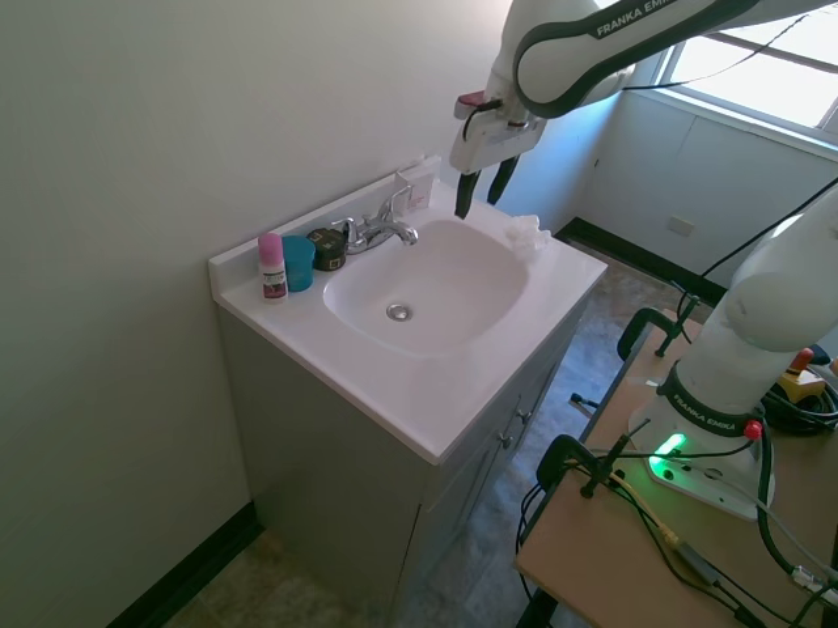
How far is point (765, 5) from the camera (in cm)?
48.9
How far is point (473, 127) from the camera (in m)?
0.724
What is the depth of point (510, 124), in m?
0.760
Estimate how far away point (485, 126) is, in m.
0.720
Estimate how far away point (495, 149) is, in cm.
77.9
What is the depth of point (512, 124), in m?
0.760
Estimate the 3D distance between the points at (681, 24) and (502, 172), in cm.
39.3
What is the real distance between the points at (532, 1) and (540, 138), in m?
0.241
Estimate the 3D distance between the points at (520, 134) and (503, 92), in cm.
9.6
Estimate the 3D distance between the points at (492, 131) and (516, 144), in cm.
8.9
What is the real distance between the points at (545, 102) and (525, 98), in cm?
2.7
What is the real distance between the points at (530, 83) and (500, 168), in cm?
27.8
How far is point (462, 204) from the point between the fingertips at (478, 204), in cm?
5.1
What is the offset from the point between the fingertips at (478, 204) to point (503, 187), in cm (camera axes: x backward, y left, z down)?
-0.3, -4.4, -3.0
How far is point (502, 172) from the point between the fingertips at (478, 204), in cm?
6.7
